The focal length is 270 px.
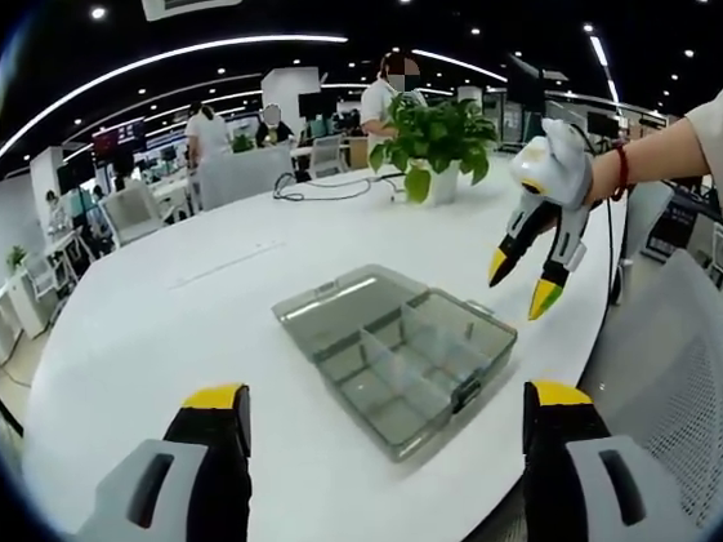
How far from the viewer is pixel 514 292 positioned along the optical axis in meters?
0.344

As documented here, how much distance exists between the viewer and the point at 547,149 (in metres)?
0.184

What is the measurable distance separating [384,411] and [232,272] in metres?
0.389

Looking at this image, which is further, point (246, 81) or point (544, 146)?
point (246, 81)

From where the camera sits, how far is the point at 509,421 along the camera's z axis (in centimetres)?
18.6

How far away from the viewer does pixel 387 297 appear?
324 millimetres

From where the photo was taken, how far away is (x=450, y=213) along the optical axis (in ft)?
2.101

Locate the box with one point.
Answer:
[397, 352]

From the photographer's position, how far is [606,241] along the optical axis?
0.443 meters

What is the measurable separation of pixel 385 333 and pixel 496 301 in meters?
0.168

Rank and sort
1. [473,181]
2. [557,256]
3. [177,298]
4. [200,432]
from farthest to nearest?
[473,181] → [177,298] → [557,256] → [200,432]

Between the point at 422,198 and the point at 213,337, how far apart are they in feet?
1.862

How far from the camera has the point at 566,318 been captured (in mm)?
279

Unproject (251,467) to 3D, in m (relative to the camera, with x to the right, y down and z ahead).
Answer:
(-0.097, 0.166, 0.173)

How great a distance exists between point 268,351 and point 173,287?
0.316 metres

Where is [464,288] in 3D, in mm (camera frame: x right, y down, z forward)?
(147, 25, 369)

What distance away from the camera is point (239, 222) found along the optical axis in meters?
0.755

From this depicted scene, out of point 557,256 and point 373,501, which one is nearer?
point 373,501
